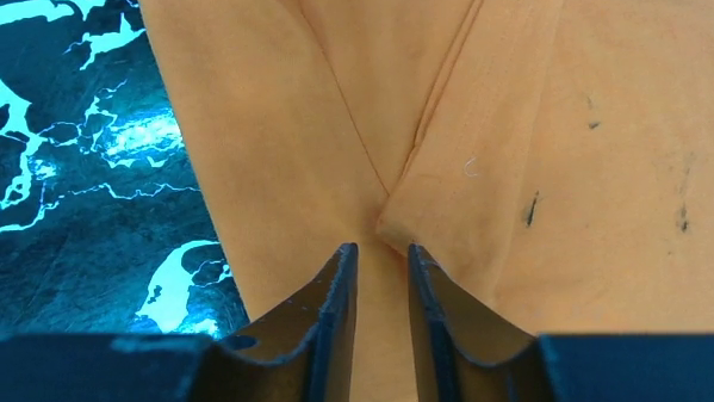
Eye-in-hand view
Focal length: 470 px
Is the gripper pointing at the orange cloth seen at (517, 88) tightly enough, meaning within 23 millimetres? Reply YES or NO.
NO
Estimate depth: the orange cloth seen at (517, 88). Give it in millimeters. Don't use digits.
one hundred eighty-four millimetres
